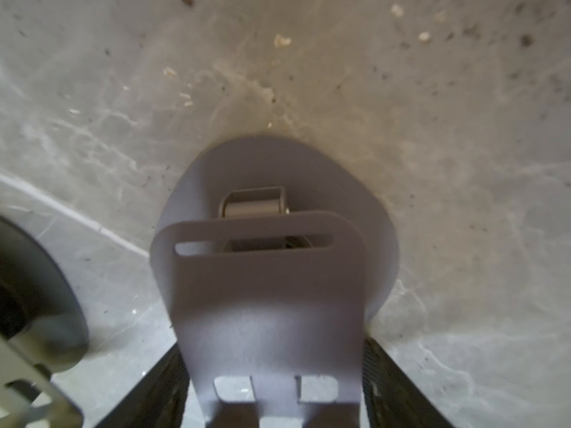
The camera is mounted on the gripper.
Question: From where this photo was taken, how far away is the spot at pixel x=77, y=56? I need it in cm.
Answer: 6.6cm

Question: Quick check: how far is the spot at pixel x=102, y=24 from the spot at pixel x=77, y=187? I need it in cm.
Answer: 4.8cm

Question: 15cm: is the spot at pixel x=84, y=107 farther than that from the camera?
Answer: No

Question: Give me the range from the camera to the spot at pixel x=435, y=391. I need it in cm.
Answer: 10.6cm

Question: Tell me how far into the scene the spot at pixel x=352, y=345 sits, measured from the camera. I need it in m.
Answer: 0.072m

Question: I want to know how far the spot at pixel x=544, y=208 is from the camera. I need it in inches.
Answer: 3.1in

